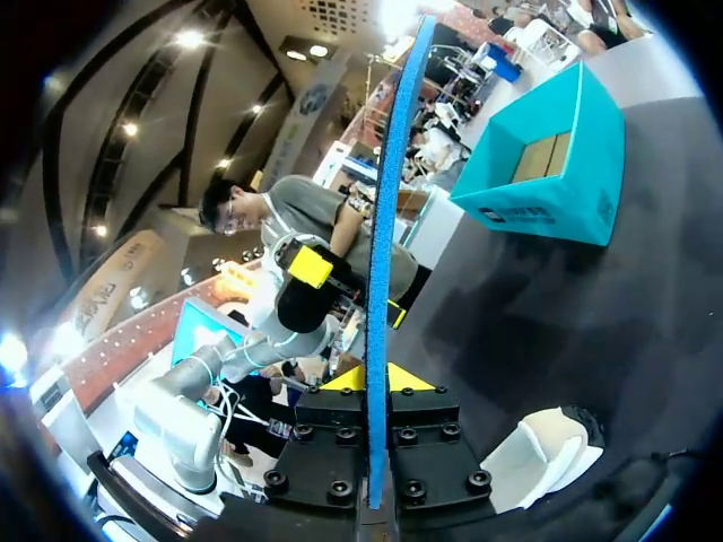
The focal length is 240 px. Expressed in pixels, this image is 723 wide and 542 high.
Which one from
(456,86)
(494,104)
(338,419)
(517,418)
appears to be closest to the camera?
(338,419)

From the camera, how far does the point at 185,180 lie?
397.5 centimetres

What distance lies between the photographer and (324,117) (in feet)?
17.31

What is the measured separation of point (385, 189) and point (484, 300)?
1.517ft

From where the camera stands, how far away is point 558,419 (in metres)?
0.13

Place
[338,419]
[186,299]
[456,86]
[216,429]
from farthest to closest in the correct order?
[456,86]
[186,299]
[216,429]
[338,419]

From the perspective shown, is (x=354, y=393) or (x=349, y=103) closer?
(x=354, y=393)

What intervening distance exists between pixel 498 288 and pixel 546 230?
156 millimetres

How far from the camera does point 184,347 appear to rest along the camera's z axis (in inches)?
44.60

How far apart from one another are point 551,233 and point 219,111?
6408mm

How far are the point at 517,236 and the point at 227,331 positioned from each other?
1.50 meters

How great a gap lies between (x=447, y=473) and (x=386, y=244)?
0.236 feet

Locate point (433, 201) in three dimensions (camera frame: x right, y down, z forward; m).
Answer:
(0.303, -0.419, 1.238)

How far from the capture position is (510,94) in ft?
8.40

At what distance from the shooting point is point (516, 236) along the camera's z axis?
17.53 inches

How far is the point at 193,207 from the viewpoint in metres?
4.70

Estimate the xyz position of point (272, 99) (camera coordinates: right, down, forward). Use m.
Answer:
(-2.846, -4.812, 4.620)

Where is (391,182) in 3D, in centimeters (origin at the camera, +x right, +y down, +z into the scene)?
(0.4, -3.0, 7.0)

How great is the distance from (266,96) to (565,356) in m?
7.17

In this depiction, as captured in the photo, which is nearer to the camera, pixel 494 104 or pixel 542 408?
pixel 542 408

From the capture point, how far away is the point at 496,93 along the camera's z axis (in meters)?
3.15

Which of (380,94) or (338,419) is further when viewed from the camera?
(380,94)

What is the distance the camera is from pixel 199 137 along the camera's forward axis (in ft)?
11.72
